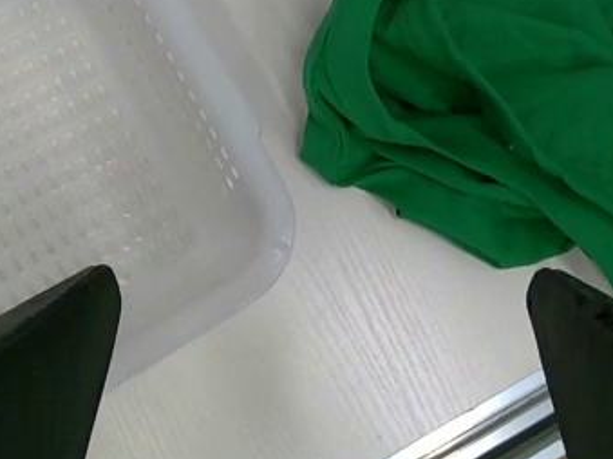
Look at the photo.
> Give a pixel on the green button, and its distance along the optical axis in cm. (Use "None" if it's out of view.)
None
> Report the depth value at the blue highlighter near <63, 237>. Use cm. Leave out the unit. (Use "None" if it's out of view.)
None
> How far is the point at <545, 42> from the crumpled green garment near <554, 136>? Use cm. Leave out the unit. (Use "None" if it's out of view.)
6.3
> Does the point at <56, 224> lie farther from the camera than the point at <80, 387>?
yes
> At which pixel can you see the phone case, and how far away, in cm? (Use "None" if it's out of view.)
None
